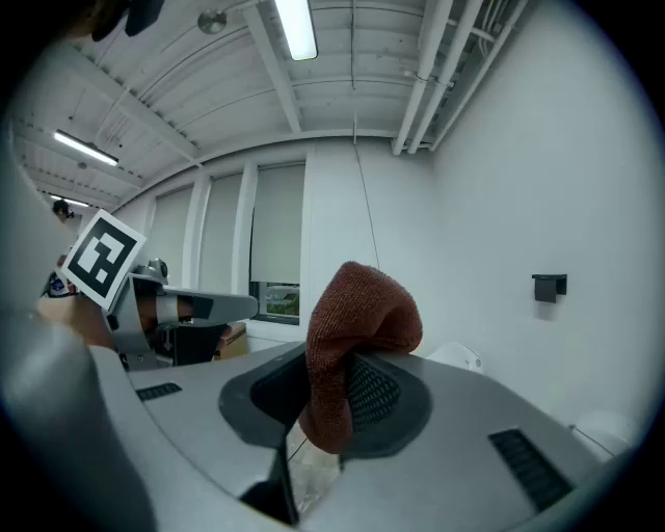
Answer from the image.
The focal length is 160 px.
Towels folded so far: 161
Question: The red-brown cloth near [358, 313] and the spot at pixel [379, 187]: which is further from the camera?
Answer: the spot at pixel [379, 187]

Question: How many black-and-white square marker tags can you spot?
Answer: One

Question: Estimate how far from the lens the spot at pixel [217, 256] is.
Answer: 6.4 feet

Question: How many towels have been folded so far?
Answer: 161 towels

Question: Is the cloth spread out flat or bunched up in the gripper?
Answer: It is bunched up and folded over in the gripper.

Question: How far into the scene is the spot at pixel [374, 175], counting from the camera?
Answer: 5.3 feet

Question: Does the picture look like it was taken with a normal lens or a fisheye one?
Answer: A fisheye lens

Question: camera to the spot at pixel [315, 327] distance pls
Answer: 0.3 feet

